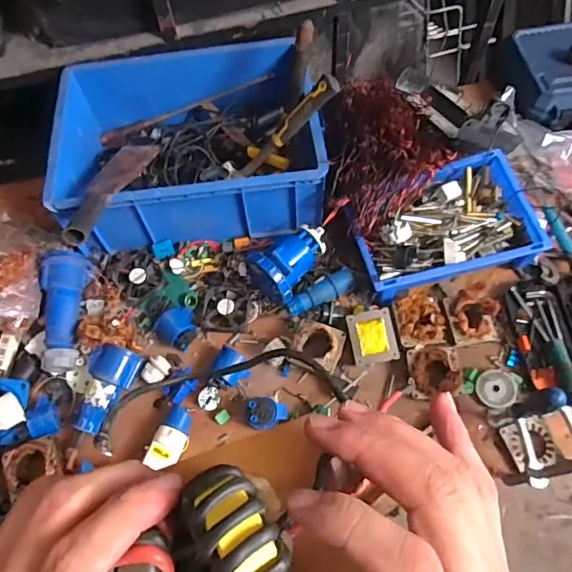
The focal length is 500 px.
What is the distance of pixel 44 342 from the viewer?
83.5cm

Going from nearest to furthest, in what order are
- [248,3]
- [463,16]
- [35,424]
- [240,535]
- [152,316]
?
[240,535], [35,424], [152,316], [248,3], [463,16]

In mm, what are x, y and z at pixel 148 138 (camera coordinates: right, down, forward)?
(-292, -314, 1046)

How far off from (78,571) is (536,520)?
1525 mm

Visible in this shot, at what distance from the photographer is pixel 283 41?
1062 mm

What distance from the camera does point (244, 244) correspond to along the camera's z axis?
963 mm

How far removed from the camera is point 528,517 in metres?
1.381

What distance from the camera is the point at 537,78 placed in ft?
3.347

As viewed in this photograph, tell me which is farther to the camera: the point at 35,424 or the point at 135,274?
the point at 135,274

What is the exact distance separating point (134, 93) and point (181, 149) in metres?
0.205

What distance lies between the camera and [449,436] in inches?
8.54

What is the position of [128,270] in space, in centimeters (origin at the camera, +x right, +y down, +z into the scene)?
(-29.3, -2.9, 91.5)

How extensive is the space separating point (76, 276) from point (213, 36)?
57.8 centimetres

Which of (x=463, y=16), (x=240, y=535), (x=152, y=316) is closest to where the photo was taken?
(x=240, y=535)

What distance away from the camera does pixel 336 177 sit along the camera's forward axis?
2.726 ft

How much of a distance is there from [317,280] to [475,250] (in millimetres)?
283

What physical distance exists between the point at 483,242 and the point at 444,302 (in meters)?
0.130

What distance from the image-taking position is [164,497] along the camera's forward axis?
0.181 metres

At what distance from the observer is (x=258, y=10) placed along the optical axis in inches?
40.14

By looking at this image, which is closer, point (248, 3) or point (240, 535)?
point (240, 535)

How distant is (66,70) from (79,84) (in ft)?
0.134

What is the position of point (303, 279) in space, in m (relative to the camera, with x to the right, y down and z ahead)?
(0.032, -0.012, 0.929)

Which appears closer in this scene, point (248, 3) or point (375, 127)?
point (375, 127)
